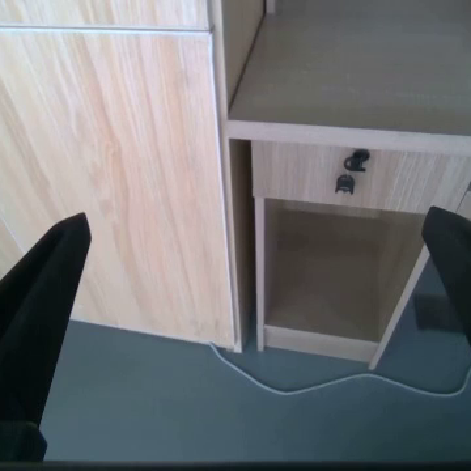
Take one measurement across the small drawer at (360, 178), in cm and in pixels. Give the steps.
Physical size ≈ 27.0 cm
Edges: (253, 170), (466, 186)
Apparent size = √((466 - 253)² + (186 - 170)²) = 214 px
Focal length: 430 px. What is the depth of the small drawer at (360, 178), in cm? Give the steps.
Distance = focal length × physical size / apparent size = 430 × 27.0 / 214 = 54.3 cm
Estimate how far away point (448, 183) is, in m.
0.55
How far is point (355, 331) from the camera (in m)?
0.93
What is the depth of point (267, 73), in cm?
58.4
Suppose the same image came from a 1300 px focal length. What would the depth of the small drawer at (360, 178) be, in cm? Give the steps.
Distance = focal length × physical size / apparent size = 1300 × 27.0 / 214 = 164.0 cm
